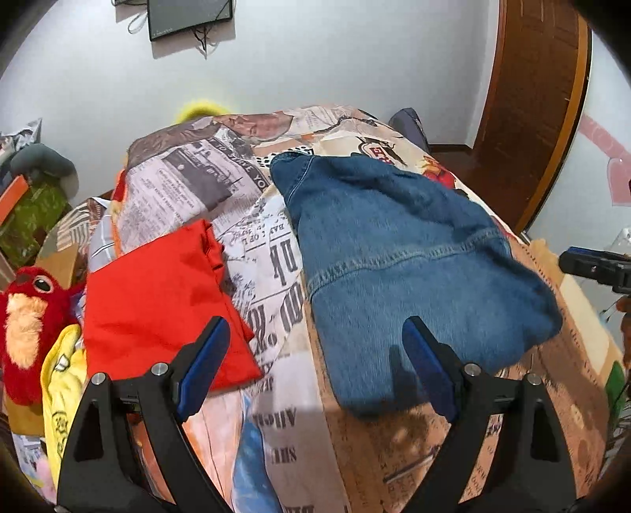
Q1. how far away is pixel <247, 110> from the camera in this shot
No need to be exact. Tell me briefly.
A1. Its depth is about 105 cm.

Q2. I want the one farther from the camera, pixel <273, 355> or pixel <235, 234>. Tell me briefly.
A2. Probably pixel <235, 234>.

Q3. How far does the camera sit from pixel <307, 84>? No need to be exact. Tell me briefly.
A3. Roughly 105 cm from the viewpoint.

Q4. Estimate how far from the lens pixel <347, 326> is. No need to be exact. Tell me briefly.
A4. That's 17 cm.

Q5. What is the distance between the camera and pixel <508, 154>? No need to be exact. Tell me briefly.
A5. Approximately 133 cm.

